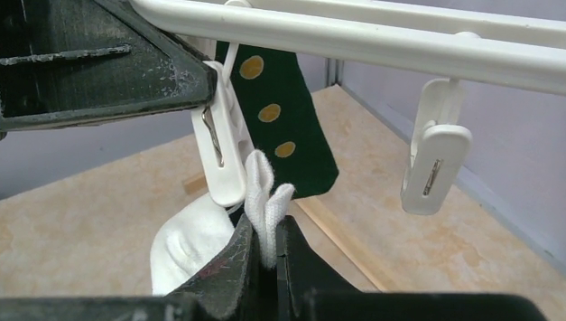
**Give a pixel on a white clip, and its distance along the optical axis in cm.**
218,144, 15 cm

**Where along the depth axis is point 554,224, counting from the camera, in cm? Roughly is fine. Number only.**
54

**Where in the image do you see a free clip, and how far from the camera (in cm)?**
434,162, 14 cm

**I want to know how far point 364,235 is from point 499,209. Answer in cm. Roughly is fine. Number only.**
22

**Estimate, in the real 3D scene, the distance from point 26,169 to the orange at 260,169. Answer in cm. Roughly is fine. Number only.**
Not in the image.

